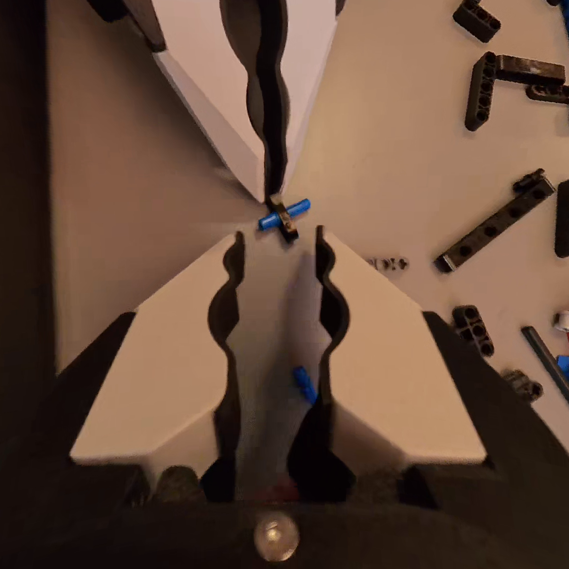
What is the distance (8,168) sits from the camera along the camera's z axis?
0.434 feet

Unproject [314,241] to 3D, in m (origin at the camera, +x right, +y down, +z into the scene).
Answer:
(0.012, -0.019, 0.163)

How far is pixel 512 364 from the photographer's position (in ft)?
0.560

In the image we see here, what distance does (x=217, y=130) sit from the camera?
0.127 m

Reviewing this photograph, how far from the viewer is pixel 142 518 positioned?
5.2 cm

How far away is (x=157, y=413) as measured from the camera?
7.0cm

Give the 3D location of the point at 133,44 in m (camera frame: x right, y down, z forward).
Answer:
(-0.066, -0.105, 0.161)

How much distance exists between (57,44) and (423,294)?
18.9 cm

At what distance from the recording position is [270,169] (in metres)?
0.139

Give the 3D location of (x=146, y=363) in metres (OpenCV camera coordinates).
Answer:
(-0.029, 0.016, 0.079)

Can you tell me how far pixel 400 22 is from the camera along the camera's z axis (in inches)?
7.30

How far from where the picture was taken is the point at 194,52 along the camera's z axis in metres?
0.108

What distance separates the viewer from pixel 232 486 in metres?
0.145
